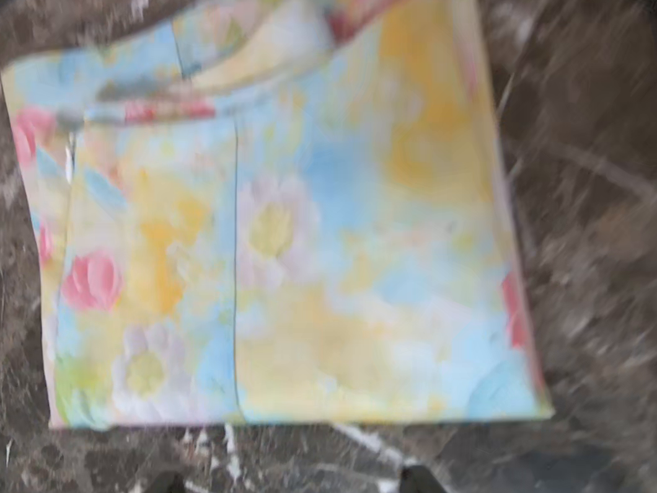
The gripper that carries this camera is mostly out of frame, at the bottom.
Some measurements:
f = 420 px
[request] How far off is the pastel floral skirt seen at (262, 169) from whoever took this picture?
[reply] Roughly 18.8 cm
[request] Exercise: find the lateral displacement from the fingertips to the pastel floral skirt seen at (262, 169).
[reply] 1.4 cm to the left
